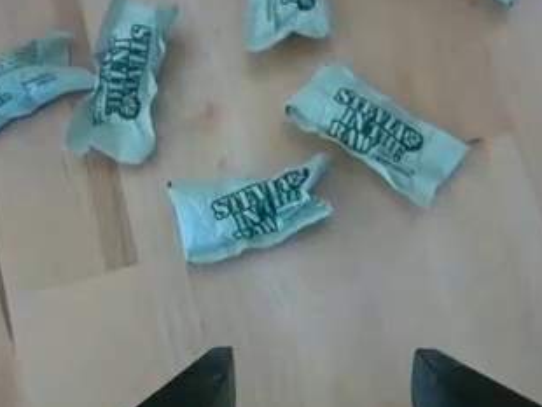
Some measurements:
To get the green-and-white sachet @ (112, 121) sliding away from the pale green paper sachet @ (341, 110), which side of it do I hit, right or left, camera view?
right
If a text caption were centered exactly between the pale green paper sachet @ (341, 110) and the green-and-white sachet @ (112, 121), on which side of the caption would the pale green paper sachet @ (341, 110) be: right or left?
right
